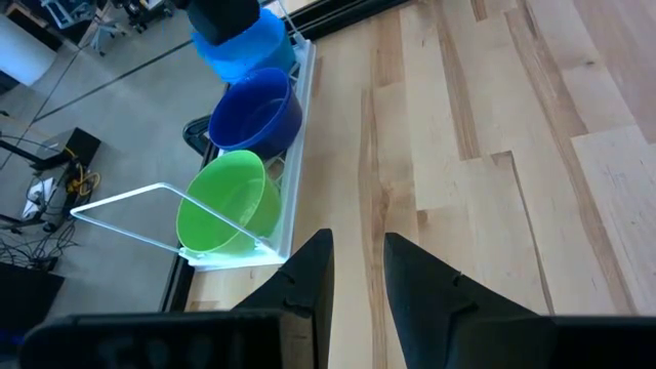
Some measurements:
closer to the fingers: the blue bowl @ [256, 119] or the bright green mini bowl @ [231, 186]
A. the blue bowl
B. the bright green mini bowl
B
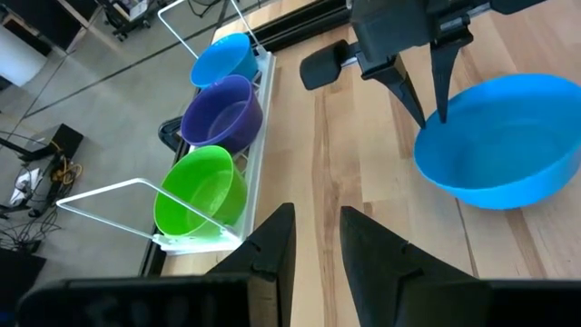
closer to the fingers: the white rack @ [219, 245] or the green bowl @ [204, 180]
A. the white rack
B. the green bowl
A
